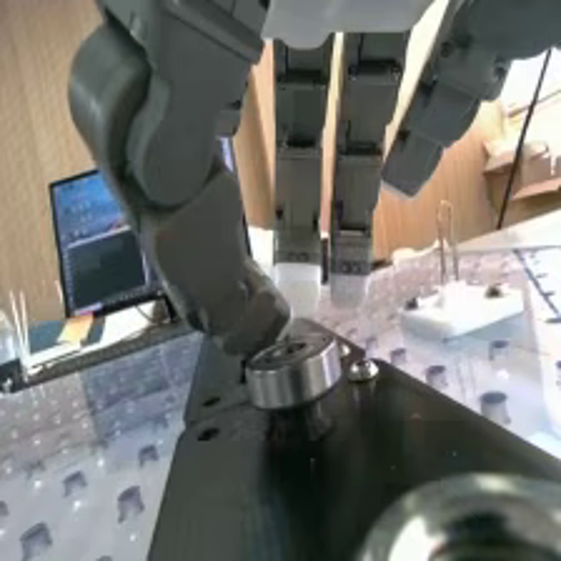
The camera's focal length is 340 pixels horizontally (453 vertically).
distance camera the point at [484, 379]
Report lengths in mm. Its depth is about 101 mm.
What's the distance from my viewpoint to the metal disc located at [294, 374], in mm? Its depth is about 77 mm.
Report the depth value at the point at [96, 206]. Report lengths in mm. Maybe 988 mm.
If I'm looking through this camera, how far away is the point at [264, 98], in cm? 263 cm from the camera.
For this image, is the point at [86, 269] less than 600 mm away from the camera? No
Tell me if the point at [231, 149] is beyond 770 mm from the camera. Yes
